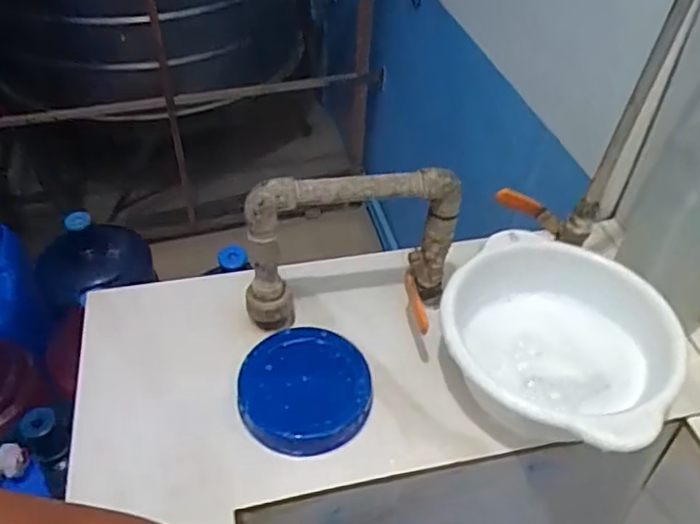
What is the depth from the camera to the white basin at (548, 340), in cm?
55.4
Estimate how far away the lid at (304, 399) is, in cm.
55.8
